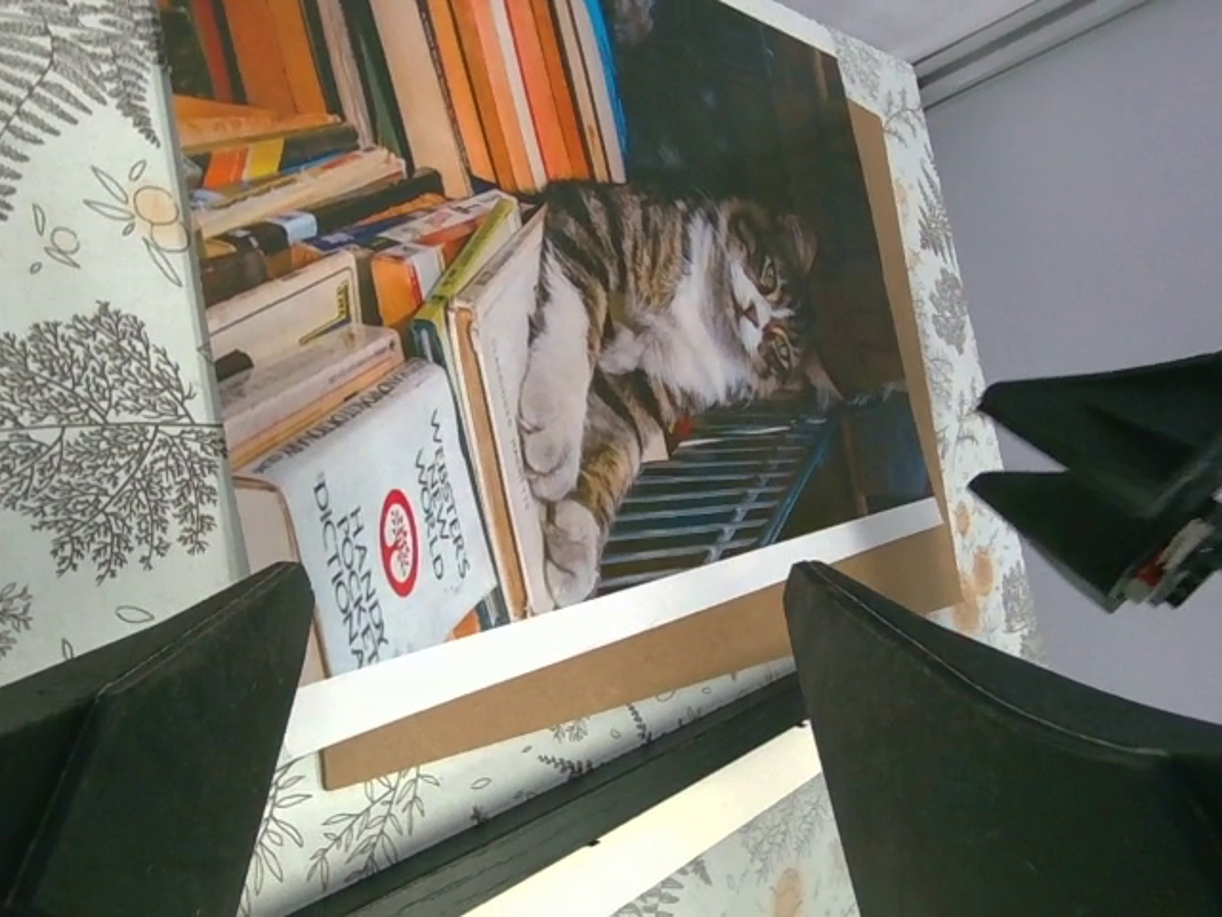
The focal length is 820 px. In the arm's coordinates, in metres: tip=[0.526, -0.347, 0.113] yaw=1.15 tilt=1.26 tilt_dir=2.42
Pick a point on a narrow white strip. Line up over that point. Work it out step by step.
Narrow white strip: pixel (365, 698)
Where the gripper would land: (310, 607)
Gap right in the picture ≈ 0.018 m
Gap up in the picture ≈ -0.024 m
Picture right, in the arm's axes = (cos(yaw), sin(yaw)) = (cos(1.15), sin(1.15)) = (0.408, 0.913)
Picture up, in the arm's axes = (-sin(yaw), cos(yaw)) = (-0.913, 0.408)
Move = gap right × picture right + gap up × picture up = 0.018 × (0.408, 0.913) + (-0.024) × (-0.913, 0.408) = (0.029, 0.007) m
Target = tip + move = (0.526, -0.347) + (0.029, 0.007) = (0.555, -0.340) m
Length of the move = √(0.029² + 0.007²) = 0.030 m
Lined up to begin with (within 0.02 m)? 0.030 ≥ 0.02, so no
